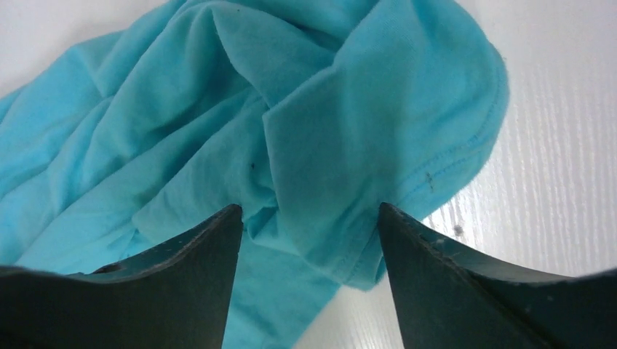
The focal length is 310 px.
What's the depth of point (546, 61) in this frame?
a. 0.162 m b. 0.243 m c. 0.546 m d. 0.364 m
a.
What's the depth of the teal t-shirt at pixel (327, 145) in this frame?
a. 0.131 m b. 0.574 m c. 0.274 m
a.
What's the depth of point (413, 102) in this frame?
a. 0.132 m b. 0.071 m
a.
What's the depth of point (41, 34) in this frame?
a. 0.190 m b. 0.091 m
a.
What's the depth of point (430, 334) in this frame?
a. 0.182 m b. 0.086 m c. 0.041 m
b.
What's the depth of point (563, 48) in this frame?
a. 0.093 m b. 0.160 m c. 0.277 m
b.
